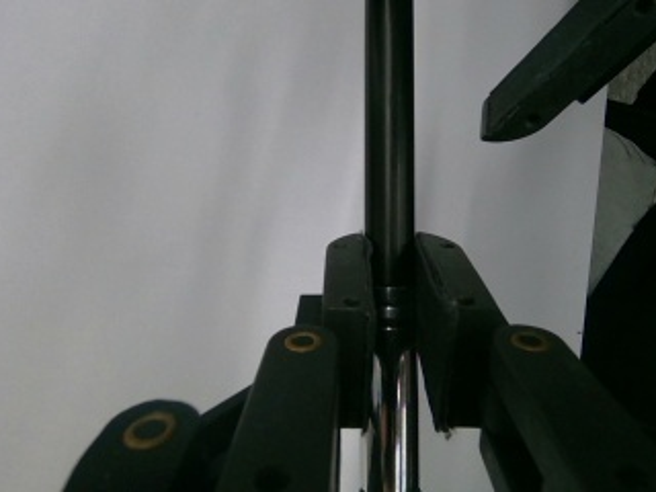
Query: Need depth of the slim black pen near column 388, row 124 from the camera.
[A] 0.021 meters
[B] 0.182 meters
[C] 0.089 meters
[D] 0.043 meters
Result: C
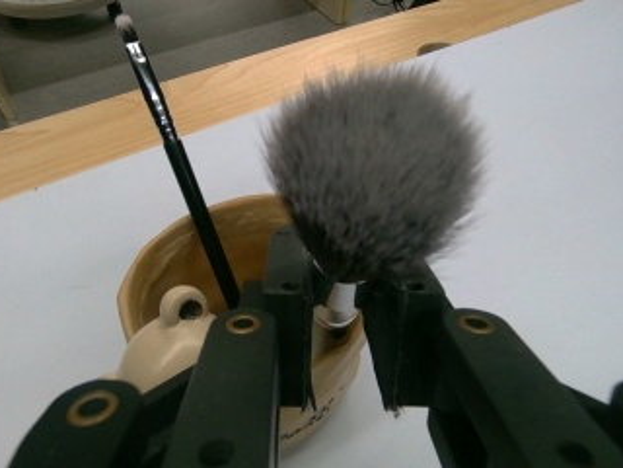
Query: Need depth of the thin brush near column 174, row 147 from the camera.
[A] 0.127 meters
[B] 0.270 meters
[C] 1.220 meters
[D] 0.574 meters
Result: A
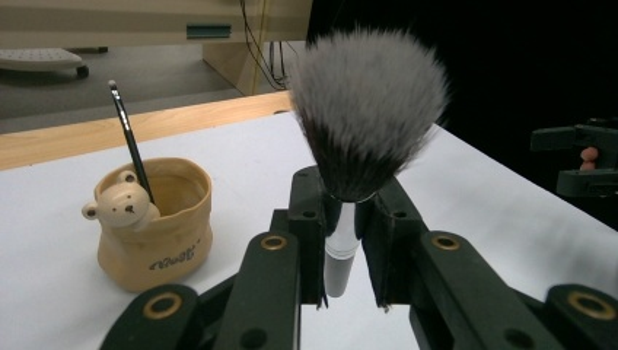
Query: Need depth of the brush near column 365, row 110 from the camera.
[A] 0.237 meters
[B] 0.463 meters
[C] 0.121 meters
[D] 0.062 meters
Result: D
